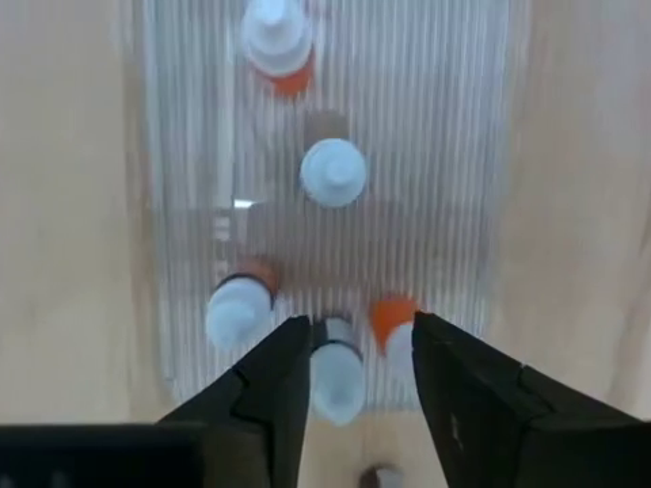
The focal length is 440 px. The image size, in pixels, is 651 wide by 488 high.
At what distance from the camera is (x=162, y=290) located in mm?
156

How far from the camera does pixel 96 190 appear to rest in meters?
0.149

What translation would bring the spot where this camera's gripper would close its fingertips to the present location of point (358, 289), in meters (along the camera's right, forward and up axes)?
(0.004, 0.049, 0.004)

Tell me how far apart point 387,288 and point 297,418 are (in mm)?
84

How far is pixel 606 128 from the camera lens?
151 millimetres

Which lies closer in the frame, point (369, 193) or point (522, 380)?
point (522, 380)

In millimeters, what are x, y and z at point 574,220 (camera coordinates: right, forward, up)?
(88, 157, 8)

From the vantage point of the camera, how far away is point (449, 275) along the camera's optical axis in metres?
0.159

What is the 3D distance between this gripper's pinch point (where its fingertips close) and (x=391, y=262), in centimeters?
5.2

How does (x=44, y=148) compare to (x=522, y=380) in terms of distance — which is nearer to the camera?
(x=522, y=380)

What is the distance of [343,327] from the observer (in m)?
0.153

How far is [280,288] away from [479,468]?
0.319ft

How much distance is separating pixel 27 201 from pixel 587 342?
0.209 metres

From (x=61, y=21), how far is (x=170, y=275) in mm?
89

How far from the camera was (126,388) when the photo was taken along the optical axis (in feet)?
0.535

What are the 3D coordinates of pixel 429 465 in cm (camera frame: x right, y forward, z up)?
(4.1, 17.4, -8.9)

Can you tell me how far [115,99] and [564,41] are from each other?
14.9cm

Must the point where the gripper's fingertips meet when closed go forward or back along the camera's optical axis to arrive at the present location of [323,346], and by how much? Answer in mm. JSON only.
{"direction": "forward", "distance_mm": 23}

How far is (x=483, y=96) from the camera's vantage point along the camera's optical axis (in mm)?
148

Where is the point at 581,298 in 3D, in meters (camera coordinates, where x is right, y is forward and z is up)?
(0.094, 0.163, -0.020)

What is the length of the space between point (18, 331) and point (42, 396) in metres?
0.027

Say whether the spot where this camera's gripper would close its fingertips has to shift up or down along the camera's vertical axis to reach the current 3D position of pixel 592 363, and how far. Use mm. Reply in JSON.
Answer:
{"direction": "down", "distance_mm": 26}

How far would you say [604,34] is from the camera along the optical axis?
0.145m

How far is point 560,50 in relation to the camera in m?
0.146
